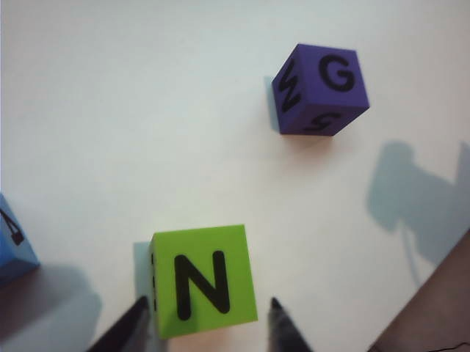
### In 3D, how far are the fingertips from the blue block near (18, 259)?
~11.1 cm.

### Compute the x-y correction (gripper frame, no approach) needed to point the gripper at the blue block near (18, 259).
Left 9.4 cm and down 3.0 cm.

